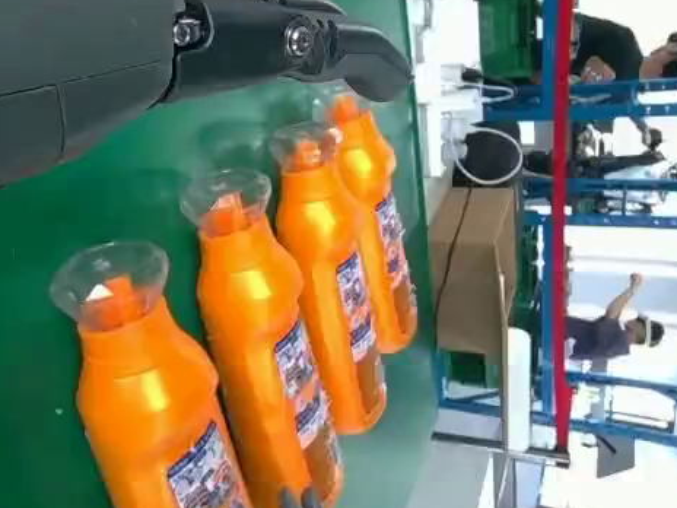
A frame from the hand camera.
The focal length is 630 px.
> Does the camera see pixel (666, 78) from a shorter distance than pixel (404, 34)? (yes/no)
no
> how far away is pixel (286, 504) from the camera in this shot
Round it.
49 cm
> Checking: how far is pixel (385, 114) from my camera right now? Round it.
84 cm
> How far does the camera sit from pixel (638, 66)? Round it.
301 cm
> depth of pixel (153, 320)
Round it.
34 cm
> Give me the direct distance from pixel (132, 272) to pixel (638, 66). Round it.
317 cm
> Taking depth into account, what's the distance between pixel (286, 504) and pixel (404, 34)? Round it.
66 cm
